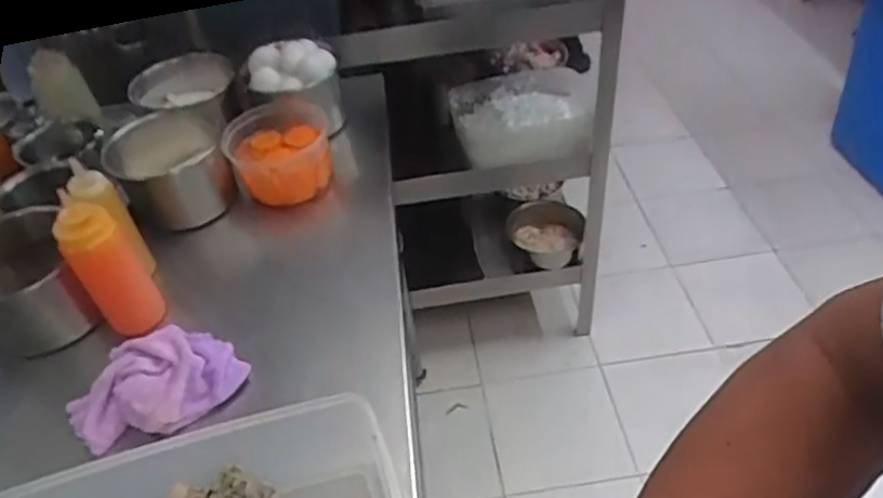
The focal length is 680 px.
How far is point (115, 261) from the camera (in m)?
0.736
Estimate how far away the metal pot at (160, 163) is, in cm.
92.9
